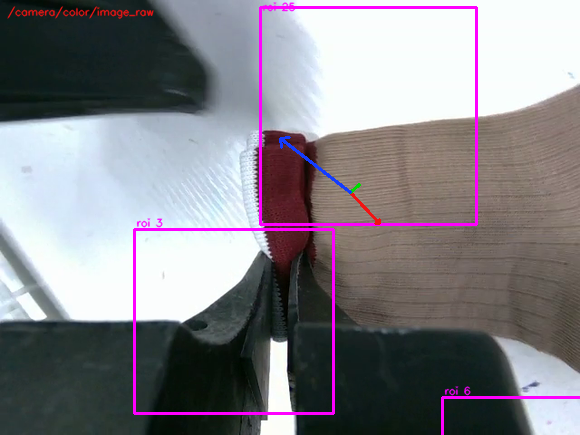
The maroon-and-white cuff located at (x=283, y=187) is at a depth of 13.6 cm.
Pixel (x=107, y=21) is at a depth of 8.4 cm.
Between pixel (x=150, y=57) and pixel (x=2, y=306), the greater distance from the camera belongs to pixel (x=2, y=306).
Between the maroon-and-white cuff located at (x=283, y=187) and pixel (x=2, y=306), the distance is 21.6 cm.
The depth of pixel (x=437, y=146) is 13.1 cm.
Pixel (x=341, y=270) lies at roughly 14.5 cm from the camera.
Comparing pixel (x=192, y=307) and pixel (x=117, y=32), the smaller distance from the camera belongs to pixel (x=117, y=32).
